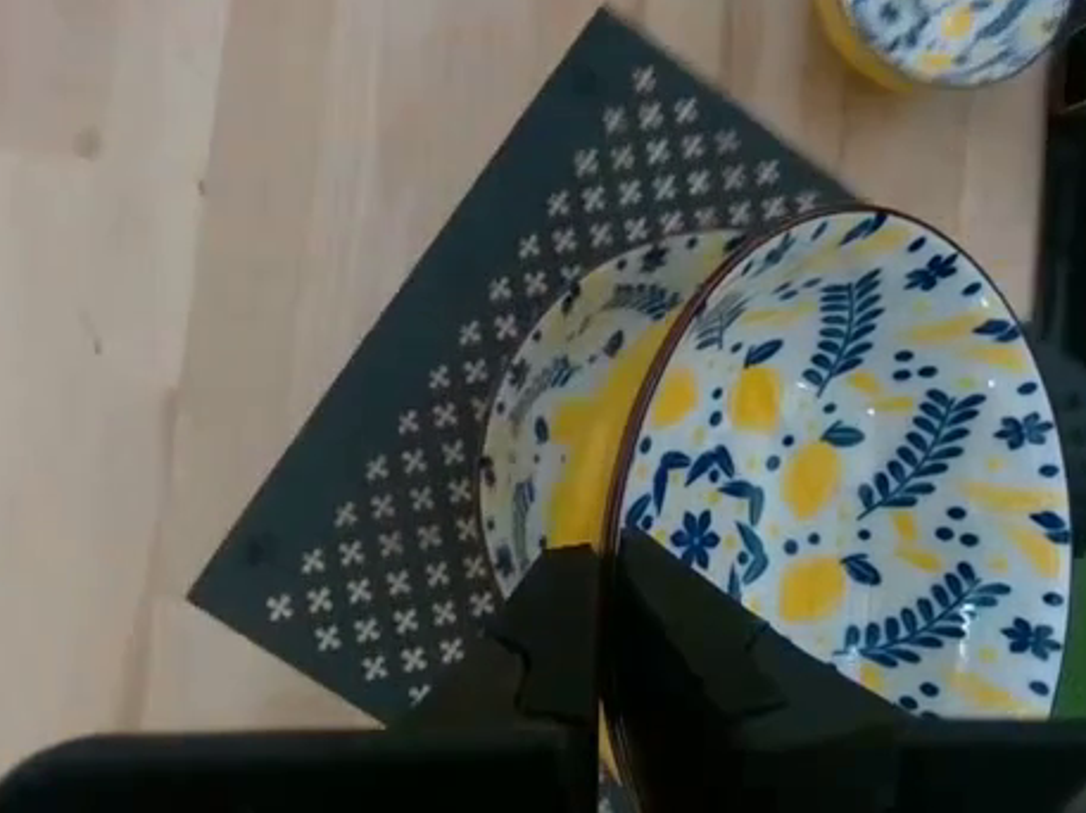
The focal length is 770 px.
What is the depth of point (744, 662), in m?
0.067
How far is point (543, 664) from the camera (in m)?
0.067
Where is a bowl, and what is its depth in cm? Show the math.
Position in the image: (923, 36)
Endpoints: (830, 39), (1053, 39)
Apparent span = 1053 − 830 = 223 px
Actual span ≈ 10.3 cm
Distance from the camera = focal length × actual span ÷ apparent span = 770 × 10.3 ÷ 223 = 35.6 cm
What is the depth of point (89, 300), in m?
0.339
